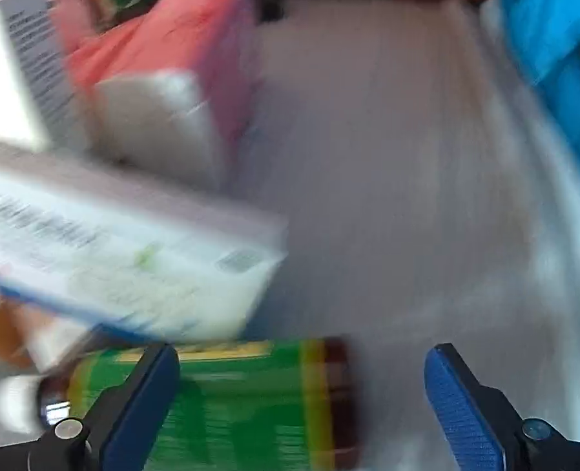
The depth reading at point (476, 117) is 0.226 metres.
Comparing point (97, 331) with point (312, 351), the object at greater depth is point (97, 331).
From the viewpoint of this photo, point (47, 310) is 0.139 metres away.
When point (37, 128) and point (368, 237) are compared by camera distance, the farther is point (368, 237).
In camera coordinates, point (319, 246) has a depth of 0.191 metres.
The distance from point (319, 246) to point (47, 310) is 0.126 metres.
